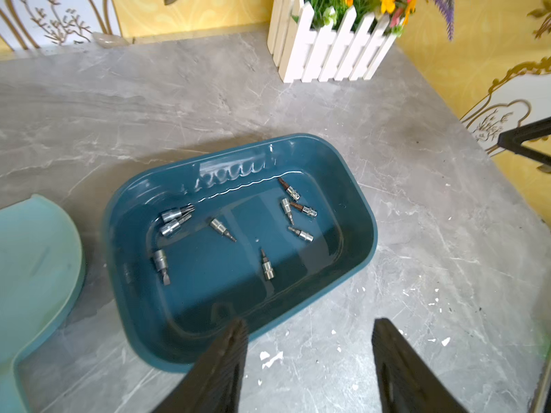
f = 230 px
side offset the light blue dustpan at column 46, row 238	Left 24.6 centimeters
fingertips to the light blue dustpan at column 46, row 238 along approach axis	11.7 centimeters
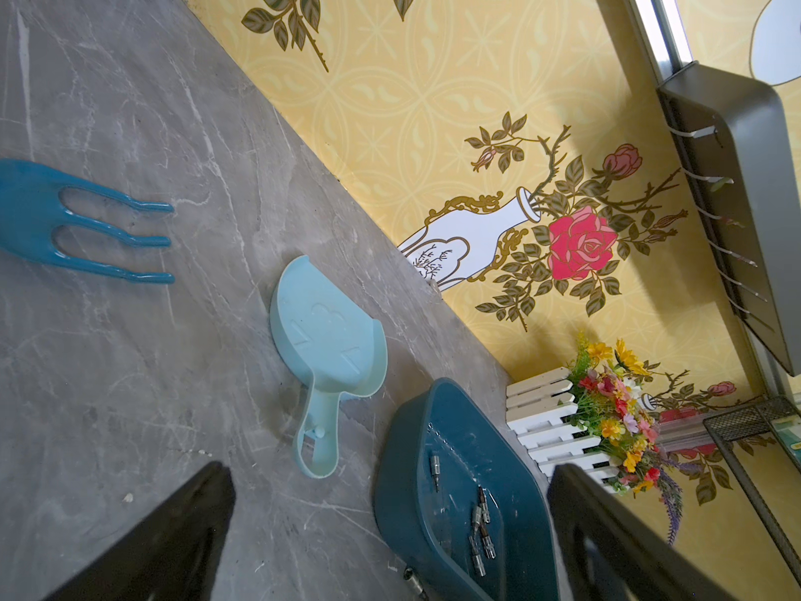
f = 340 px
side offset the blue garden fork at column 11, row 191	Left 21.9 centimeters
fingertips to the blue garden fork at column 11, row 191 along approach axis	13.7 centimeters
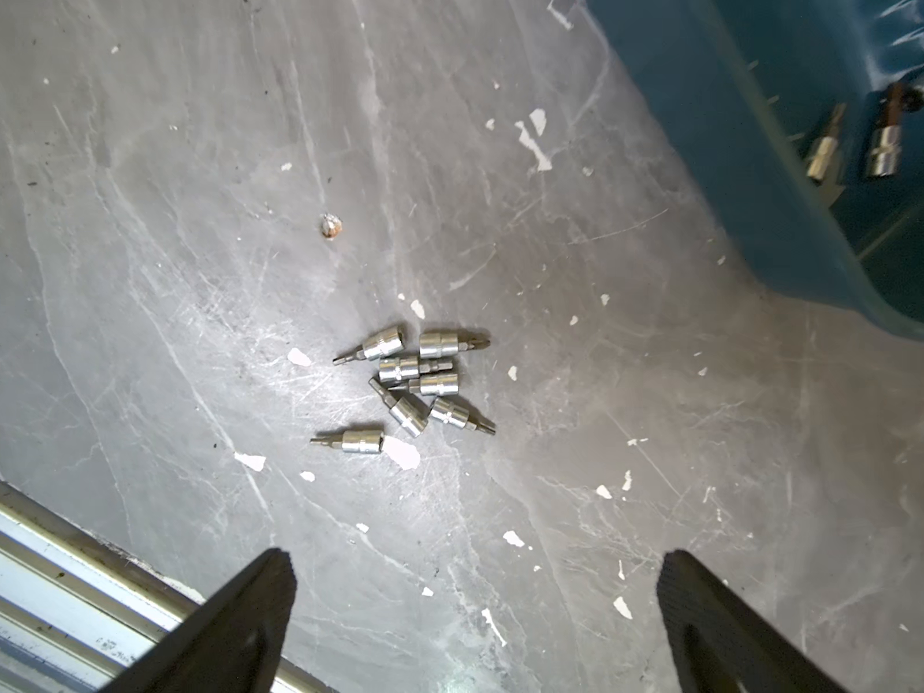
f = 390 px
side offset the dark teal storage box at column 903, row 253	Right 19.0 centimeters
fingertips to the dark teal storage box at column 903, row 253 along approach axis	10.9 centimeters
